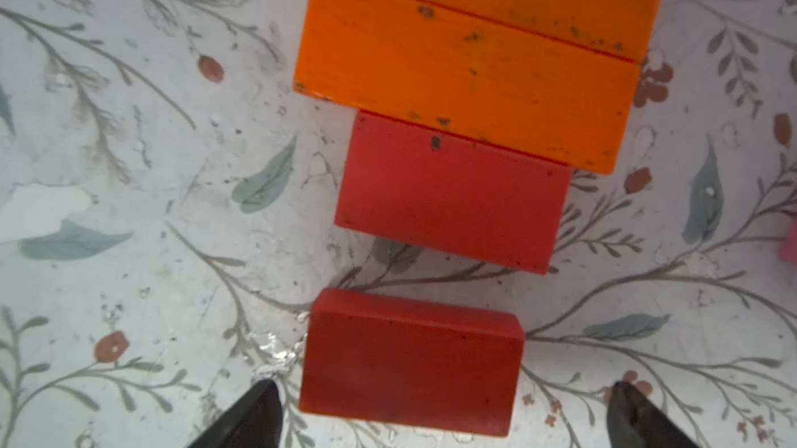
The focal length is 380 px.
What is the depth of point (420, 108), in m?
0.102
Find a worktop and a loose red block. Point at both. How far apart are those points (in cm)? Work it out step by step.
Worktop: pixel (81, 151), depth ≈ 11.1 cm
Loose red block: pixel (412, 362), depth ≈ 10.7 cm
Offset across the image ≈ 11.1 cm
Depth offset = 11.1 - 10.7 = 0.4 cm
Total distance = sqrt(offset across the image^2 + depth offset^2) = sqrt(11.1^2 + 0.4^2) = 11.1 cm
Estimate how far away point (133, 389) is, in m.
0.118
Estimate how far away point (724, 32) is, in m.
0.118
